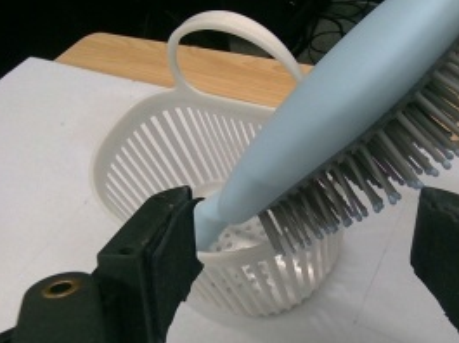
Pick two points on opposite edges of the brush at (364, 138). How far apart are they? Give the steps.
Real size ≈ 3.9 cm
Opposite edges: (306, 76), (409, 186)
Size in the image = sqrt((409 - 306)^2 + (186 - 76)^2) = 151 px
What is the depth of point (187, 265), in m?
0.10
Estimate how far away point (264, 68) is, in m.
0.43
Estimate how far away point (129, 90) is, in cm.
41.3
